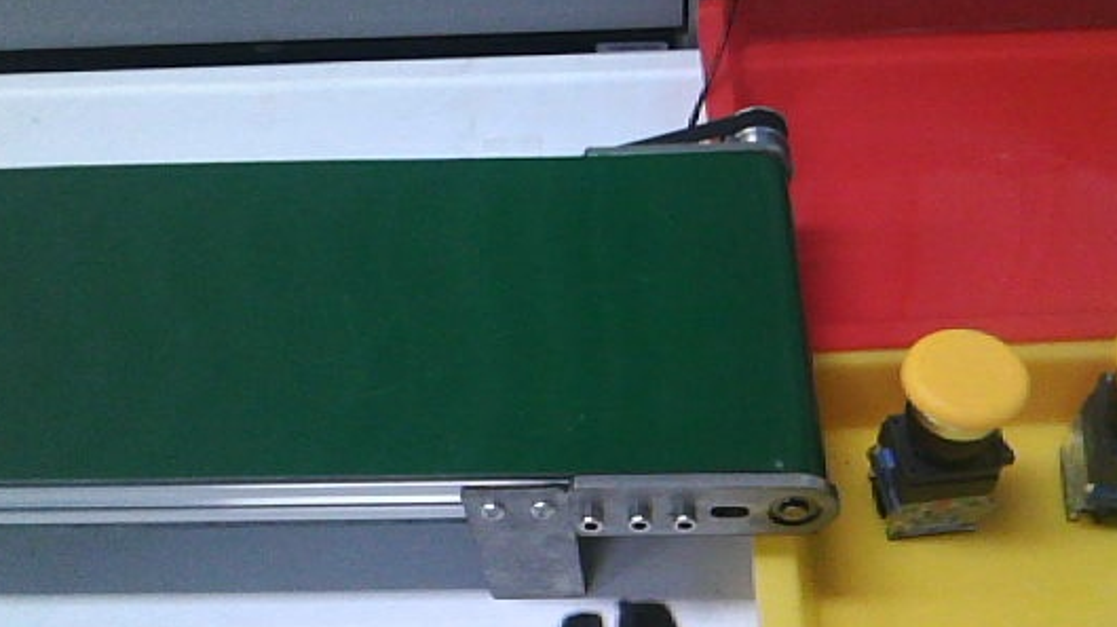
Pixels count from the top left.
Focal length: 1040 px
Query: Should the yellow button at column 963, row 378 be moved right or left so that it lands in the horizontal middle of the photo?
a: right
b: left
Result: b: left
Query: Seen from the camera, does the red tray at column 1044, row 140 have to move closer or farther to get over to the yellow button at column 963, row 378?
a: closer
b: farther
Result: a: closer
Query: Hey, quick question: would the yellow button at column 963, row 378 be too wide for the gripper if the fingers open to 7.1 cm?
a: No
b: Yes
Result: a: No
